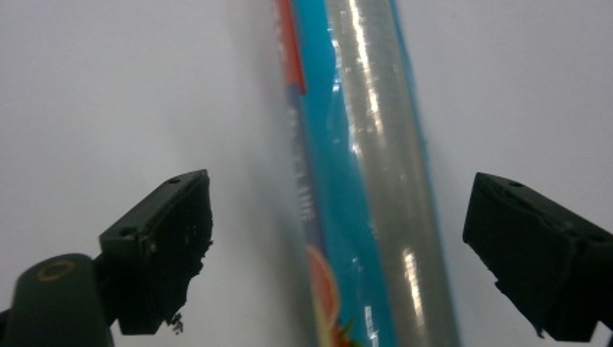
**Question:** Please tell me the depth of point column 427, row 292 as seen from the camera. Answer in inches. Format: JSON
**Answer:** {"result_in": 4.4}

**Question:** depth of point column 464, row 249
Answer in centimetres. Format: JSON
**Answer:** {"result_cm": 17.9}

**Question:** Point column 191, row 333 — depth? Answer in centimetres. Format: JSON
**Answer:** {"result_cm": 15.0}

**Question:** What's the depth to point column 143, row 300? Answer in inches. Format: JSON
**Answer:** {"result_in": 2.5}

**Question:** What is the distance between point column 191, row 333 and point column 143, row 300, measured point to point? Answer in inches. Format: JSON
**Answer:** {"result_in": 4.0}

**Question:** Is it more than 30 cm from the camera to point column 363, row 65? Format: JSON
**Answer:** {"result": false}

